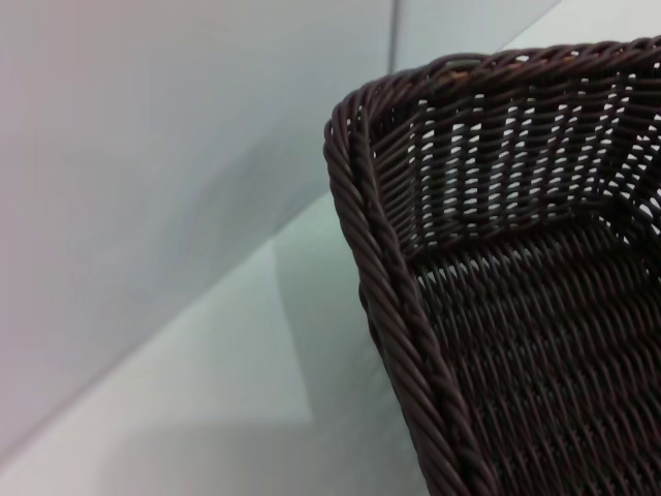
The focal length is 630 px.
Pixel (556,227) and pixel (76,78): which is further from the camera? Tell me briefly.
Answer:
The more distant is pixel (556,227).
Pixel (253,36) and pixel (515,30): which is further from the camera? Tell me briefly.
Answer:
The more distant is pixel (515,30).
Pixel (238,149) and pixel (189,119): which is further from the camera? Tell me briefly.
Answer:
The more distant is pixel (238,149).
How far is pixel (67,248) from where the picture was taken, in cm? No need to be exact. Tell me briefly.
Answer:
26 cm.
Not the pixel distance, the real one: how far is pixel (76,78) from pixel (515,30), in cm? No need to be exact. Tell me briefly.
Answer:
34 cm
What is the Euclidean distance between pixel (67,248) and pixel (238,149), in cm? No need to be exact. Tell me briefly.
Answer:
Best guess: 9 cm.
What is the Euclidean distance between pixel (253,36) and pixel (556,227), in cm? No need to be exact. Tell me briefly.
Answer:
Roughly 25 cm in a straight line.
